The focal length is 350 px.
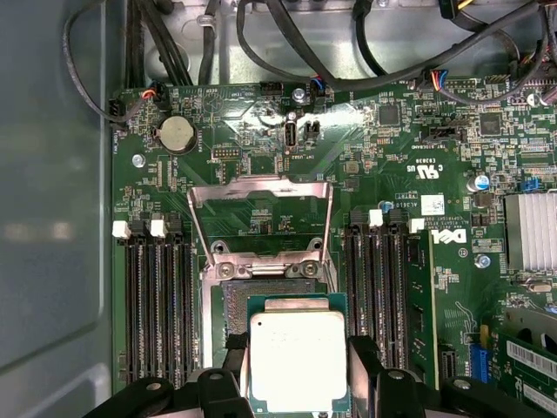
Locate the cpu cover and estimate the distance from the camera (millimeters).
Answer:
(261, 182), 196 millimeters

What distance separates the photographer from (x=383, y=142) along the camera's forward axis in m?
0.20

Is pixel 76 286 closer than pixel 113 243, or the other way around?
pixel 76 286

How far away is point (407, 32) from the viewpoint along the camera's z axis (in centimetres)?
21.5

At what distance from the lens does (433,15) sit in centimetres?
21.5

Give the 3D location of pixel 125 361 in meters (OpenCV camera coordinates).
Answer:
(-0.086, 0.084, 0.193)

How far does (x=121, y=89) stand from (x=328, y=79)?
122 millimetres

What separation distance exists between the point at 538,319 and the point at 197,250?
0.17 meters

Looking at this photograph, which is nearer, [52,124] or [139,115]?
[52,124]

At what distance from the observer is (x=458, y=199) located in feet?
0.64

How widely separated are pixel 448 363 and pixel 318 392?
8.2cm

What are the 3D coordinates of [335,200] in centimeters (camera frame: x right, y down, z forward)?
(3.2, -0.7, 19.6)

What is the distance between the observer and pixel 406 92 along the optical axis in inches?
7.85

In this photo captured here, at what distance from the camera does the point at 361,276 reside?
191mm

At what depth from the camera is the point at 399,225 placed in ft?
0.60

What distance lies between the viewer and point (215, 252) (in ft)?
0.64

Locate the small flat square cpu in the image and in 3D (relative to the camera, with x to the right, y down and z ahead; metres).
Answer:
(299, 356), at (0.009, 0.061, 0.146)

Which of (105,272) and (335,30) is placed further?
(335,30)

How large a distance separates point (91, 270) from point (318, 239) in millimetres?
124
